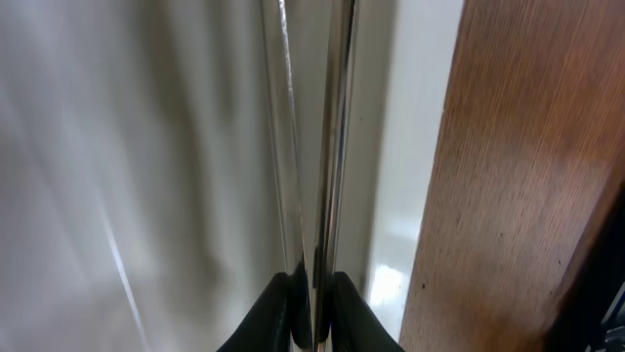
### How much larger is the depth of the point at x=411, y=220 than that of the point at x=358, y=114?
~0.032 m.

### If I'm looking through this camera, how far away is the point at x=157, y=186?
~0.113 m.

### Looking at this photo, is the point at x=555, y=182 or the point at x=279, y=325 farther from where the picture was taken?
The point at x=555, y=182.

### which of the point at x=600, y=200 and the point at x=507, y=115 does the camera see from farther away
The point at x=600, y=200.

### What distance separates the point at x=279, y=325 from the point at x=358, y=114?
~0.085 m.

